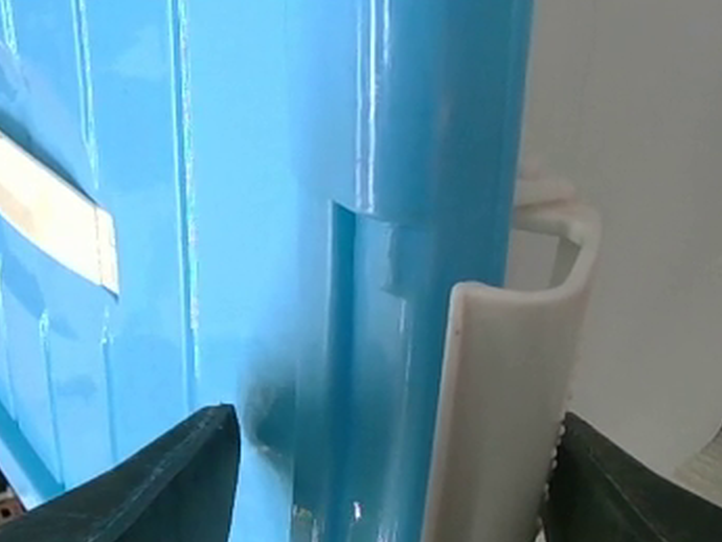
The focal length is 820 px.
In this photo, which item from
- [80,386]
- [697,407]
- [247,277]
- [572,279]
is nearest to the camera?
[572,279]

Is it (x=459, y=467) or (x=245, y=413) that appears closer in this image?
(x=459, y=467)

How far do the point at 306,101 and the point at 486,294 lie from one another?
3.4cm

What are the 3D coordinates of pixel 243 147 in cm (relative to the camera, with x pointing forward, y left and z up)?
(12.6, 1.7, 1.8)

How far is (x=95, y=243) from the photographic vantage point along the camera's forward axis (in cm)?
18.7

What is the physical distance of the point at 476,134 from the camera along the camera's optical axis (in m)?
0.097

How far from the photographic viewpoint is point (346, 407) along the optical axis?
11.7cm

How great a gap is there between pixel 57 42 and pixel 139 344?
0.216 feet

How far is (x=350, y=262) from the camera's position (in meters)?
0.110

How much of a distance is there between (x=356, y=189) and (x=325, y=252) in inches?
0.48

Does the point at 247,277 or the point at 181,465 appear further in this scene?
the point at 247,277

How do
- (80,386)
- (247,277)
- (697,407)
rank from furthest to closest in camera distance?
(697,407), (80,386), (247,277)

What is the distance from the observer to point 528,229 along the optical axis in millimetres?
111

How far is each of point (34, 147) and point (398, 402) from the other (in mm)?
139

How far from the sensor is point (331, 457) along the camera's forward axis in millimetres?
120

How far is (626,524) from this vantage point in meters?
0.089

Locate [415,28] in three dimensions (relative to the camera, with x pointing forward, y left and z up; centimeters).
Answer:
(9.3, -0.6, 2.7)

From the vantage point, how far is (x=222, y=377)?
0.148 metres

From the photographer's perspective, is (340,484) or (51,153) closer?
(340,484)

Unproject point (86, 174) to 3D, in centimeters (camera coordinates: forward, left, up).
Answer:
(18.2, 5.9, 2.1)

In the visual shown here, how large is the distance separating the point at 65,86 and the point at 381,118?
10.8cm

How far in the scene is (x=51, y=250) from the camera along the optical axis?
210 mm
